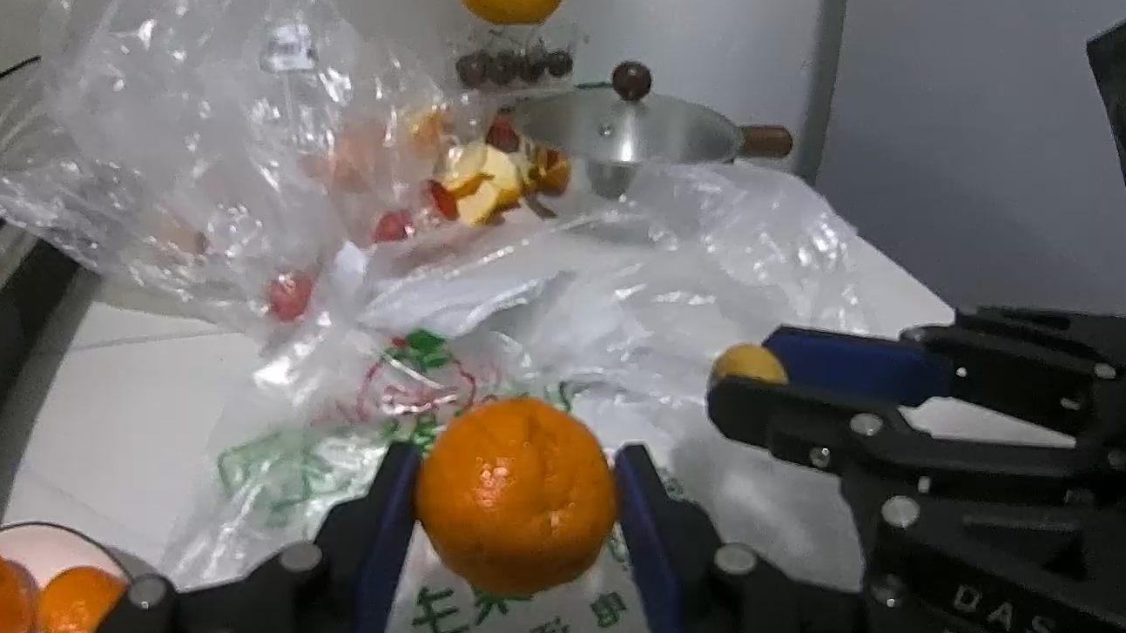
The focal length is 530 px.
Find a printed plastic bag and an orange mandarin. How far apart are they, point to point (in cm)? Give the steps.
Printed plastic bag: at (508, 624), depth ≈ 16.1 cm
Orange mandarin: at (516, 494), depth ≈ 9.7 cm
Gap in the image plane ≈ 7.0 cm
Depth gap = 16.1 − 9.7 = 6.4 cm
Straight-line distance = √(gap in the image plane² + depth gap²) = √(7.0² + 6.4²) = 9.5 cm
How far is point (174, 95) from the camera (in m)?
0.21
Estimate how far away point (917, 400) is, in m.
0.11
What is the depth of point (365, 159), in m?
0.28
